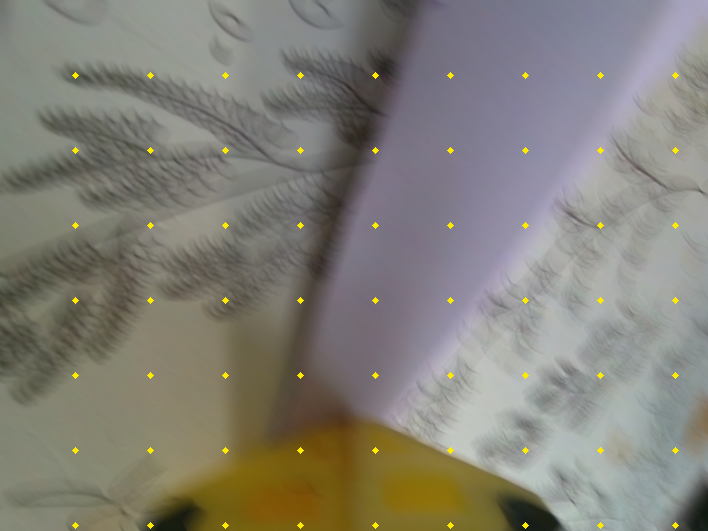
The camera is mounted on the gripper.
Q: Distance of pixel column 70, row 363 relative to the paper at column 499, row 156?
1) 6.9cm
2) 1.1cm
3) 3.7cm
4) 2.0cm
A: 1
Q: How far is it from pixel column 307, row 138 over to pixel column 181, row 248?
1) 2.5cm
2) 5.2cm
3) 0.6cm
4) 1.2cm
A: 1
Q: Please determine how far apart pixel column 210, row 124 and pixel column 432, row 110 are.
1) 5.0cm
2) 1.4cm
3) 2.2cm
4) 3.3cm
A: 4
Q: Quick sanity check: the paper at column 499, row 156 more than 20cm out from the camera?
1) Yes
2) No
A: 2
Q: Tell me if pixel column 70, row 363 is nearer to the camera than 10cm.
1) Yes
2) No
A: 1
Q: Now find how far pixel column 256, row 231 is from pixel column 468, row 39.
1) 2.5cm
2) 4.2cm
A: 2
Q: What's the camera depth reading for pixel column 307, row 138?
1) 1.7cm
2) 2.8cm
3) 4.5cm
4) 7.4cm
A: 4
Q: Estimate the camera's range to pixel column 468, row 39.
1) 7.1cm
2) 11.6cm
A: 1
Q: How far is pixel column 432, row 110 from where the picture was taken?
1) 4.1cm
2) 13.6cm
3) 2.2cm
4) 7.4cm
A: 4
